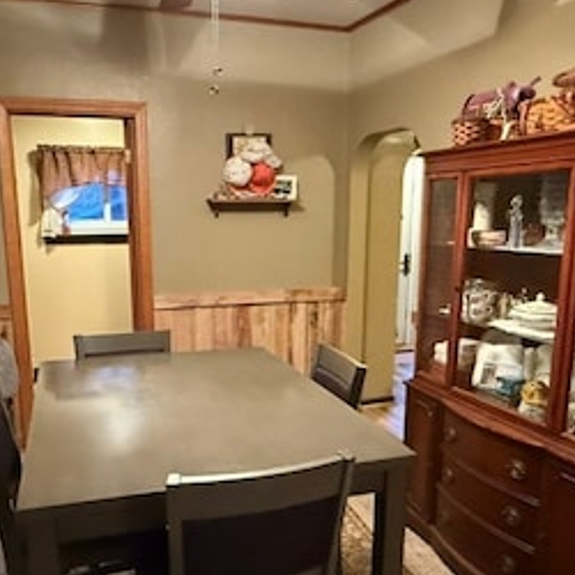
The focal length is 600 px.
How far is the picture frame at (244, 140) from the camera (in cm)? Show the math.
Edges: (224, 144), (272, 144)
Real size ≈ 29.7 cm
Apparent size = 272 - 224 = 48 px
Depth = focal length × real size / apparent size = 600 × 29.7 / 48 = 371.2 cm
